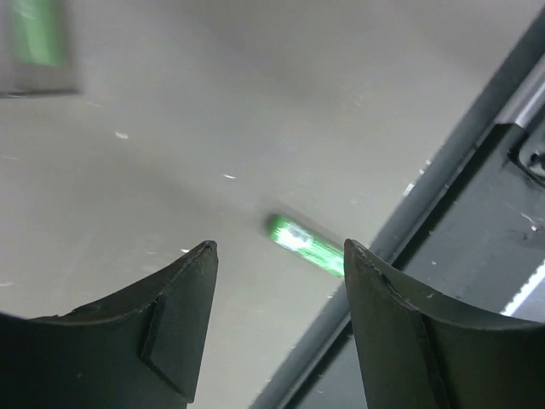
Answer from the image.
How far from the camera would you say pixel column 375, row 158 is, in cm? A rough figure will do. Number only.
=> 24
Going by depth from the camera, is pixel column 134, row 249 the nearer one relative to pixel column 410, row 310? Yes or no?
=> No
Judging by depth only, is pixel column 238, row 42 nearer to the viewer than pixel column 479, row 238? Yes or no?
=> Yes
Estimate the distance between the camera and pixel column 39, row 78. (in cm) A rough figure will do. Number only.
=> 19
What's the depth of pixel column 295, row 43 in this frame, in cm? A rough figure will do. Number only.
=> 21
For the log: distance between pixel column 295, row 43 and pixel column 375, row 158, in cm? A rough figure will do. Number only.
=> 10
